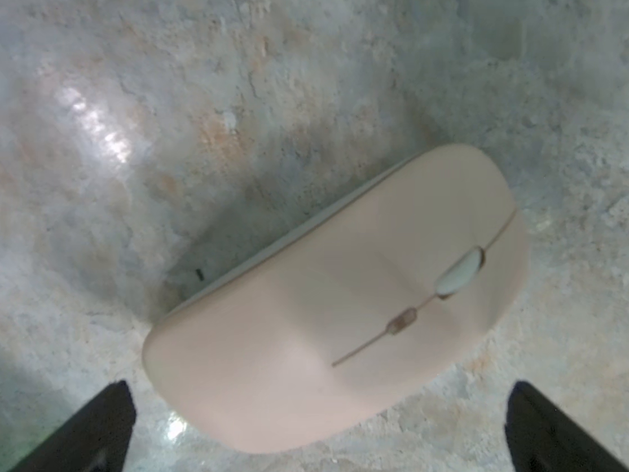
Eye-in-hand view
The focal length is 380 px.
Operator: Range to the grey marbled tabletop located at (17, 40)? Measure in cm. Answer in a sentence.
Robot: I'd say 8.5 cm.
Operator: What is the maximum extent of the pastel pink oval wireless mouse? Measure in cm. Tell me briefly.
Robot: 10.7 cm, roughly.
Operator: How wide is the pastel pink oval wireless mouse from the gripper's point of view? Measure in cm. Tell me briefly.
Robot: About 5.5 cm, judging by the image.
